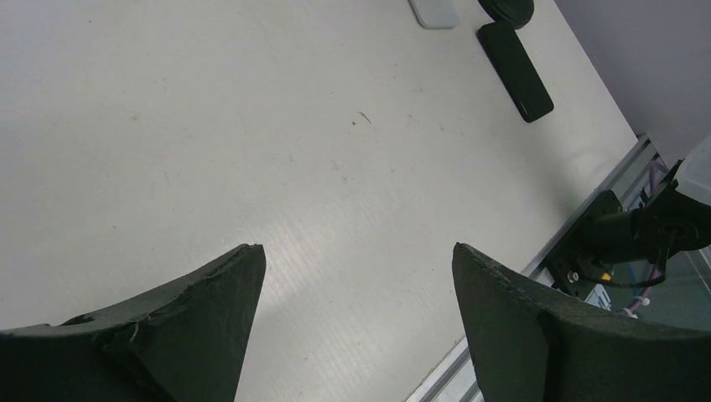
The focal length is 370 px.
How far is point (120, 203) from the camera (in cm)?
25.1
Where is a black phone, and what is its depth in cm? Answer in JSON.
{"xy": [497, 37], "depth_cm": 49.5}
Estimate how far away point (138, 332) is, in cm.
6.7
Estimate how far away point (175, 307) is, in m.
0.081
